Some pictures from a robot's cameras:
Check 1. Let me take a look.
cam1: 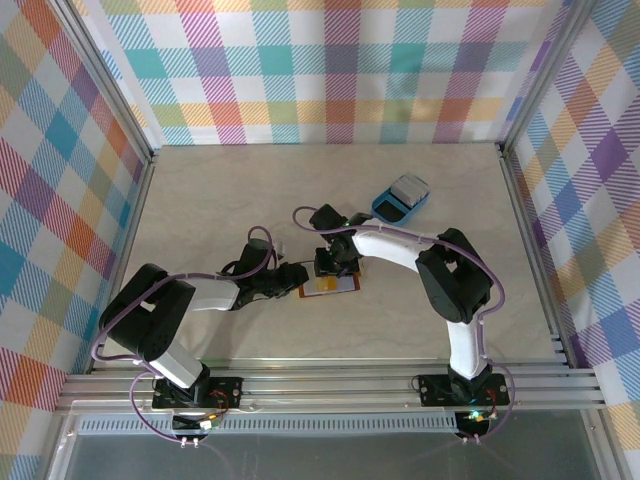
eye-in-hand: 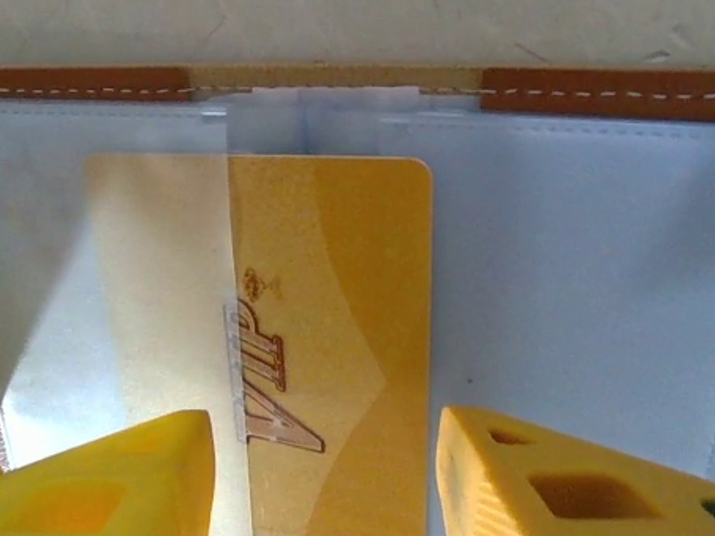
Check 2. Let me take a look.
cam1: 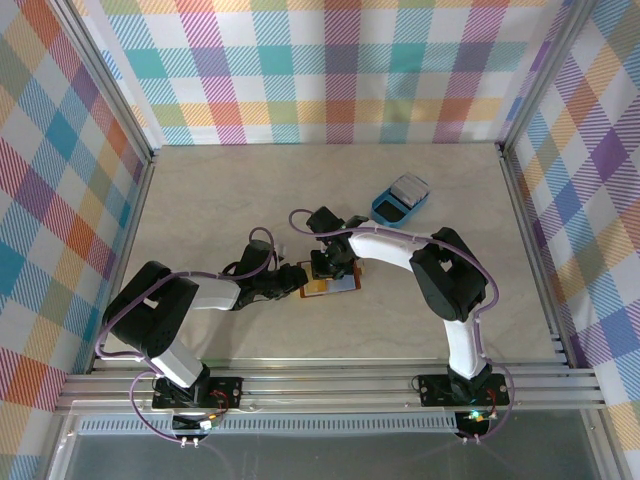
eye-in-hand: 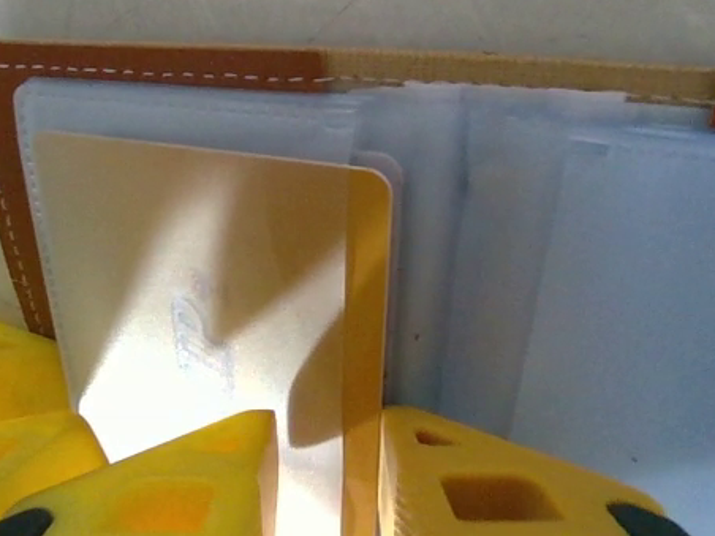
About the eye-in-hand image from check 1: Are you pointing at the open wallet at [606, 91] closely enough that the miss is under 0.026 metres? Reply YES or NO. NO
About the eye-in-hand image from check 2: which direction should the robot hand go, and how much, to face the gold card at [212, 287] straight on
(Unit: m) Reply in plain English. 0.016 metres left and 0.024 metres up, roughly.
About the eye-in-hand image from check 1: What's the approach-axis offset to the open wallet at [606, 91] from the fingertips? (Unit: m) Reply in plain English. Something like 0.015 metres.
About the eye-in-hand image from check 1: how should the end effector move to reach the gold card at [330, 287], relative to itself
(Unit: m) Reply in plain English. 0.001 metres right, 0.020 metres up and 0.012 metres forward to get there.
